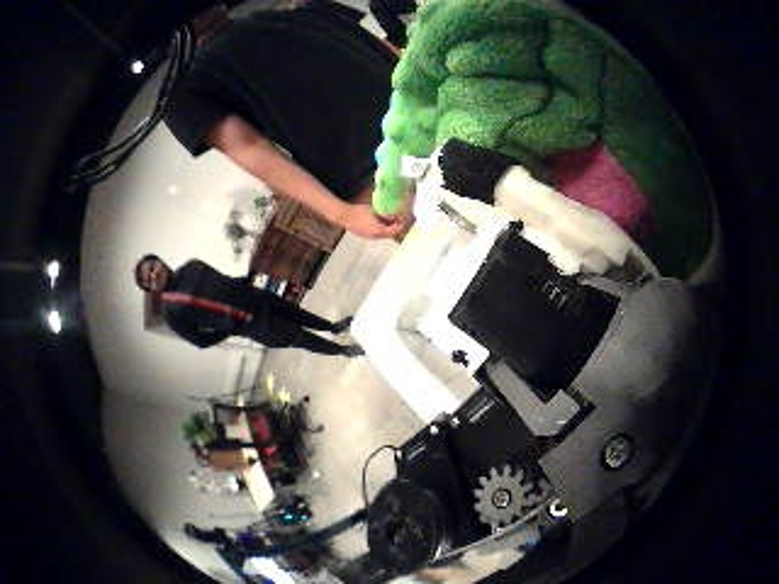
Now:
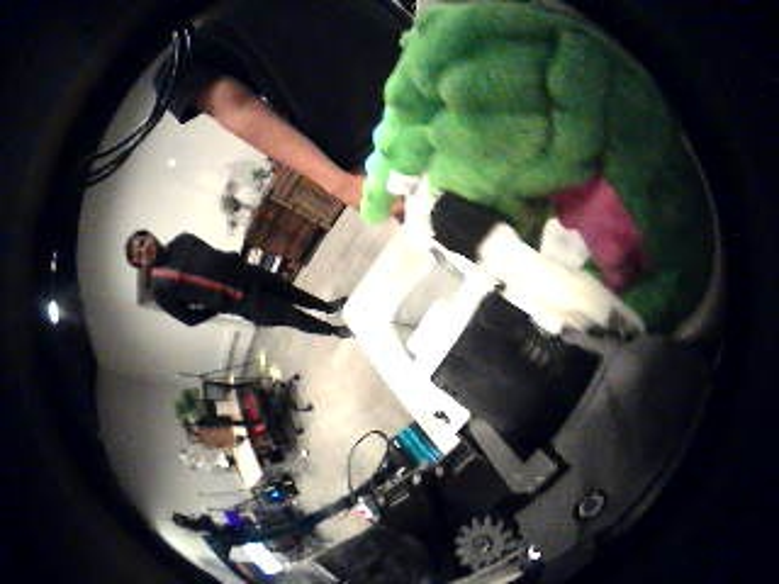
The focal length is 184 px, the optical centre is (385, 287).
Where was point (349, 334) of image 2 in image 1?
[356, 352]
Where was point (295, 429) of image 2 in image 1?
[307, 451]
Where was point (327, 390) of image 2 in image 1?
[337, 410]
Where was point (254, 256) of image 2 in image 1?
[259, 281]
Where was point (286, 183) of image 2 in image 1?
[287, 210]
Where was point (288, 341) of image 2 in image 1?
[296, 364]
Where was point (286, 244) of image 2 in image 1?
[290, 268]
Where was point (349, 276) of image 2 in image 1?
[353, 296]
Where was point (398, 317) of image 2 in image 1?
[400, 324]
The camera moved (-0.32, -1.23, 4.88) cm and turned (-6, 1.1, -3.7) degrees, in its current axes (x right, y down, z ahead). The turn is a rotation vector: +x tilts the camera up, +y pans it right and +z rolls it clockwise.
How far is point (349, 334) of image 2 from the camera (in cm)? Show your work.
In image 1: (356, 352)
Lens distortion: small
Corrected for the turn = (356, 352) rotated by (6, -1.1, 3.7) degrees = (350, 329)
Disparity in y = 329 - 334 = -5 px, too small to triangulate
Depth: about 154.8 cm
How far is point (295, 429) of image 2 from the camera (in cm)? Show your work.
In image 1: (307, 451)
Lens distortion: too large to triangulate
Depth: about 174.0 cm
